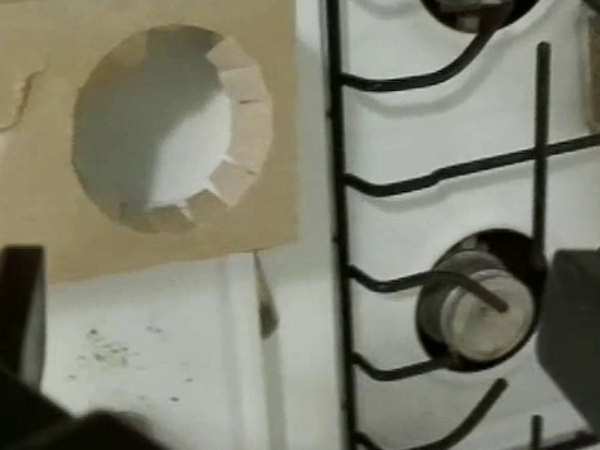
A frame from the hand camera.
[request] Pixel (24, 158) and pixel (241, 336): which one is nearer to the camera?
[reply] pixel (24, 158)
[request] checking depth order, pixel (490, 140) or pixel (61, 383) nearer the camera?
[reply] pixel (61, 383)
[request] In terms of depth, which comes first from the camera: pixel (344, 118) or pixel (420, 425)?
[reply] pixel (344, 118)
[request] Say the depth of pixel (427, 154). No need to be exact. Say it as you would aloud.
[reply] five hundred forty-nine millimetres
[request] Estimate, in the real 3D scene, the distance from pixel (427, 154) to pixel (490, 140). No need to be exact. Say it as you would aloud.
[reply] forty millimetres
